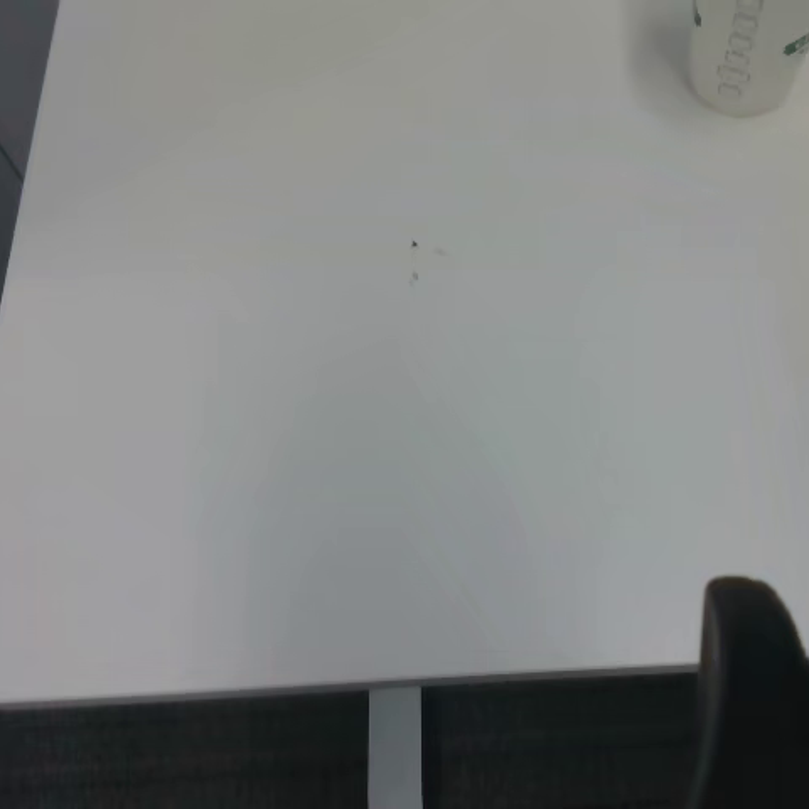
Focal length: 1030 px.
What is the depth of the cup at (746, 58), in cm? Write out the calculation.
Physical size ~ 6.3 cm
Edge pixels: (688, 58), (804, 58)
Size in the image = 804 - 688 = 116 px
Depth = focal length * physical size / size in the image = 1030 * 6.3 / 116 = 55.9 cm
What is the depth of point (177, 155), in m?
0.59
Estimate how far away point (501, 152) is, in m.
0.59
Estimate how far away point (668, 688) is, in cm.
126.9
